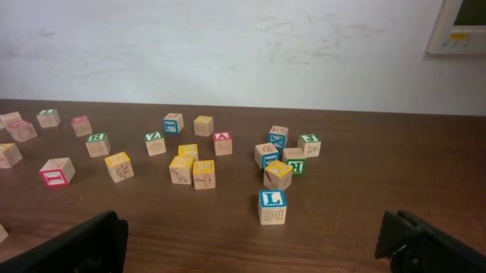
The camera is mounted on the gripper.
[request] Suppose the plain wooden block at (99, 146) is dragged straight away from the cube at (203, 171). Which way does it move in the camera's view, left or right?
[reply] left
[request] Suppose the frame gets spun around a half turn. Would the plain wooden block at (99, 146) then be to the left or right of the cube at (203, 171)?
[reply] right
